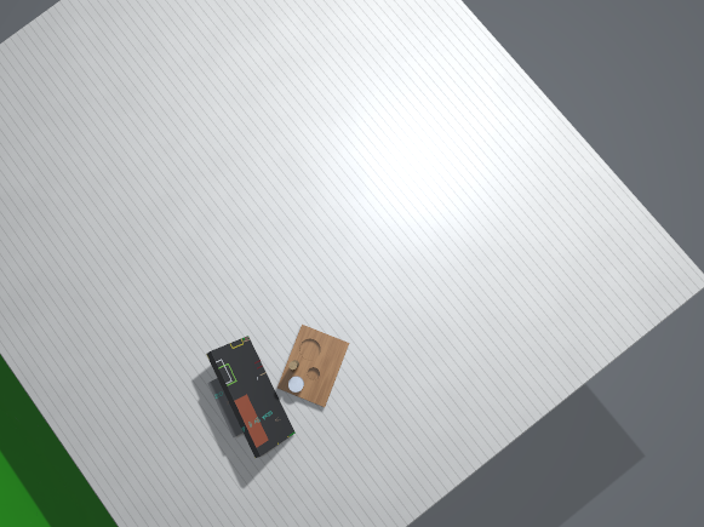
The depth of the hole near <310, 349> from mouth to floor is 6 mm.
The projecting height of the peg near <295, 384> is 16 mm.
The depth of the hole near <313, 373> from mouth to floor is 9 mm.
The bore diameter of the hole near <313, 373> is 18 mm.
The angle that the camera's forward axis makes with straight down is 8°.
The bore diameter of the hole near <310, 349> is 30 mm.
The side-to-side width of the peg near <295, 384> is 21 mm.
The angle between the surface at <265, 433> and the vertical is 39°.
